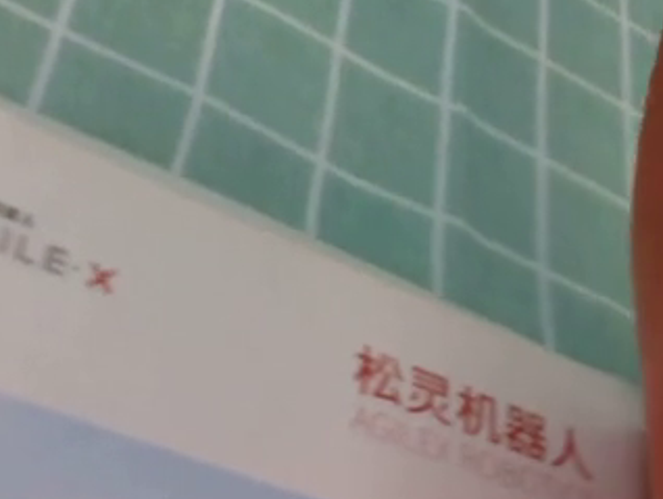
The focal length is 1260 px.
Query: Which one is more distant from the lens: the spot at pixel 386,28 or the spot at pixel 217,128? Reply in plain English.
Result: The spot at pixel 386,28 is deeper.
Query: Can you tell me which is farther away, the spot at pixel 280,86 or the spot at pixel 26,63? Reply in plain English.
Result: The farther one is the spot at pixel 280,86.
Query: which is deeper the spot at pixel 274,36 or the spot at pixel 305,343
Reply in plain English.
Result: The spot at pixel 274,36 is further away.
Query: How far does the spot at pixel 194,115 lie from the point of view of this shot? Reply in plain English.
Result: Depth: 11.9 inches.
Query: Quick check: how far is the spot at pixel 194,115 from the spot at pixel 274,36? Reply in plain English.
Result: It comes to 1.7 inches.
